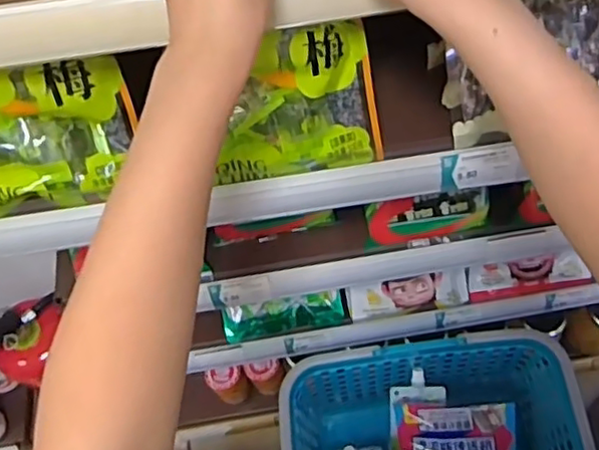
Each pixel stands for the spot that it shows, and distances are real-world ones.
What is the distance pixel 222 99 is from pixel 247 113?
13.7 cm

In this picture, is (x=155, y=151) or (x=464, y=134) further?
(x=464, y=134)

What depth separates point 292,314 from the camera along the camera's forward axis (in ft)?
3.02

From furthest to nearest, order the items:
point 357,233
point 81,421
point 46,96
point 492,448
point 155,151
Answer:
point 492,448
point 357,233
point 46,96
point 155,151
point 81,421

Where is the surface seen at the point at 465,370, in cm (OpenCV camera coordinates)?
(24.7, 21.5, 93.8)

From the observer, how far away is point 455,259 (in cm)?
87.9

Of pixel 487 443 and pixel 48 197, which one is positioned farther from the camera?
pixel 487 443

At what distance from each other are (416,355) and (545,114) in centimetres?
59.3

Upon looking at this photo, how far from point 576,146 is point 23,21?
1.188 ft

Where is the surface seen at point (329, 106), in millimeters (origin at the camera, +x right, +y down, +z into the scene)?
(27, -97, 542)

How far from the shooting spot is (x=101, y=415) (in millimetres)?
330

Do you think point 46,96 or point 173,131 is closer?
point 173,131

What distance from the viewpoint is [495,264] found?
916 millimetres

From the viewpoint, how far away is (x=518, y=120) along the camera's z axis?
377mm

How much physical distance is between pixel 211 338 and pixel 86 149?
0.43 meters

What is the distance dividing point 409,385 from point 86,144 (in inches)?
23.08

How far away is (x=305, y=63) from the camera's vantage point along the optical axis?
0.50m

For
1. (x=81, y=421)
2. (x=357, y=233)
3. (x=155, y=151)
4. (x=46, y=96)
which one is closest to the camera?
(x=81, y=421)

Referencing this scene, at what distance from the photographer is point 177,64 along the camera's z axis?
1.274 ft

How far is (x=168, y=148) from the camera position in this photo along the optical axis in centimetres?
37.4

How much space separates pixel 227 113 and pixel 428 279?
22.37 inches

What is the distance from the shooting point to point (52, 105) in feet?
1.71

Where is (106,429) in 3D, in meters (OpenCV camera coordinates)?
(-0.094, 0.102, 0.327)
